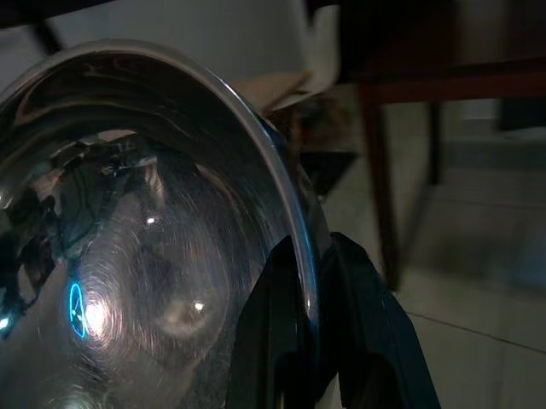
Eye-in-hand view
Estimate how far the surface at column 39, row 201 lies from the surface at column 301, row 286 in the physical scene. Tell me briefly. Looks like 13.3cm.
Depth to the surface at column 39, row 201, please. Tell me briefly. It's about 15.0cm away.
What distance is the surface at column 139, row 176 from the camera at? Tell me briefly. It's 13.8cm away.
The surface at column 84, row 80 — depth? Tell me briefly. It's roughly 11.5cm from the lens.
